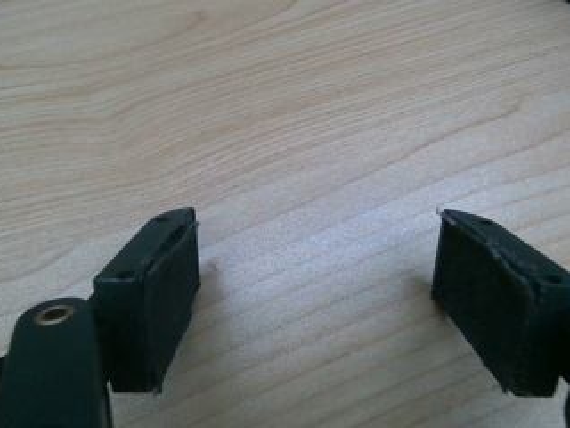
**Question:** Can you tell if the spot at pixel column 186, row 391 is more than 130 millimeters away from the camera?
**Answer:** No

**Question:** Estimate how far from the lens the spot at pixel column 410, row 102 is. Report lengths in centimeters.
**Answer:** 14.1 centimeters

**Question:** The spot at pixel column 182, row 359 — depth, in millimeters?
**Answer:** 96 millimeters

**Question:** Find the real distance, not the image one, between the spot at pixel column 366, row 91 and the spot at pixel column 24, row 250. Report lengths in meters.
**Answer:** 0.124 meters

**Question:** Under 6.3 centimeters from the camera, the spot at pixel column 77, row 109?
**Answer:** No

